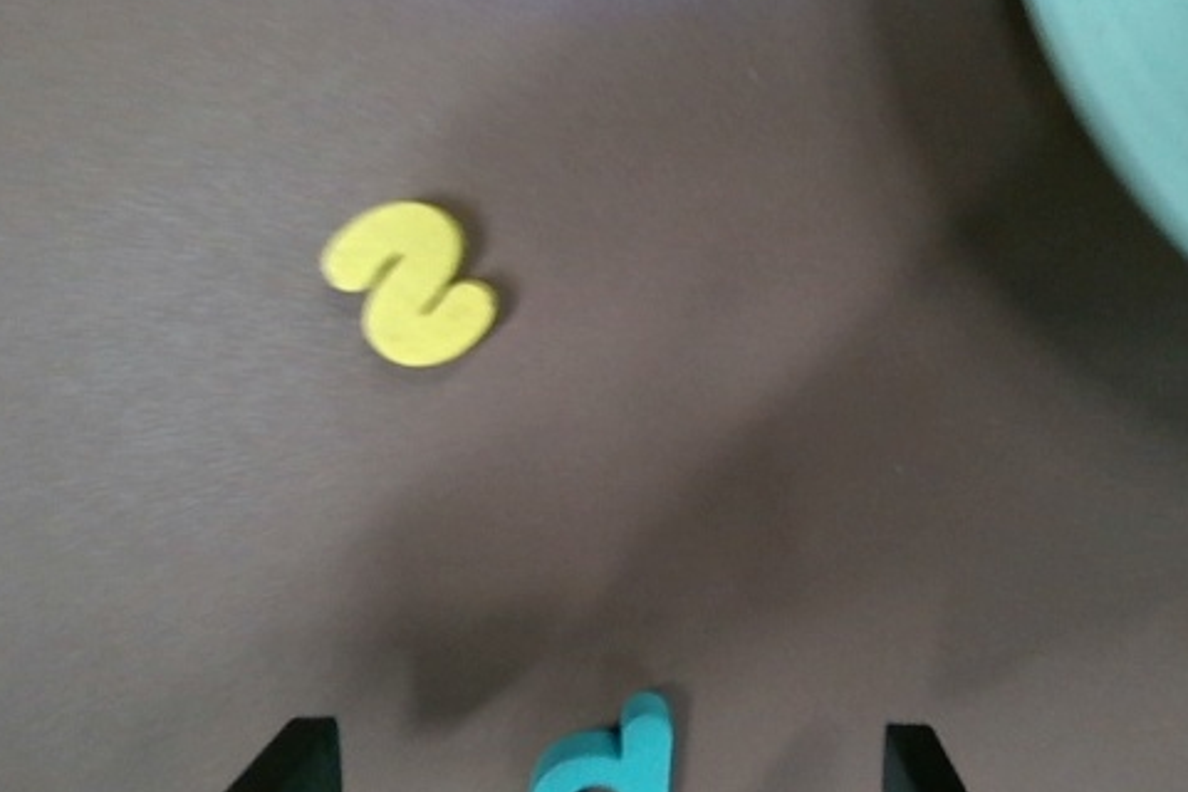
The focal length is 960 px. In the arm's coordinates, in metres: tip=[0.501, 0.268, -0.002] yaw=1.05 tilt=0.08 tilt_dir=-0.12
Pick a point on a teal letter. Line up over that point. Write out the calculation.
Teal letter: at (619, 766)
Where the gripper would land: (620, 748)
Gap right in the image ≈ -0.001 m
Gap up in the image ≈ -0.003 m
Image right, in the arm's axes = (cos(yaw), sin(yaw)) = (cos(1.05), sin(1.05)) = (0.498, 0.867)
Image up, in the arm's axes = (-sin(yaw), cos(yaw)) = (-0.867, 0.498)
Move = gap right × image right + gap up × image up = -0.001 × (0.498, 0.867) + (-0.003) × (-0.867, 0.498) = (0.002, -0.002) m
Target = tip + move = (0.501, 0.268) + (0.002, -0.002) = (0.503, 0.266) m
Distance to move = √(0.002² + (-0.002)²) = 0.003 m
Lined up already (within 0.02 m)? 0.003 < 0.02, so yes
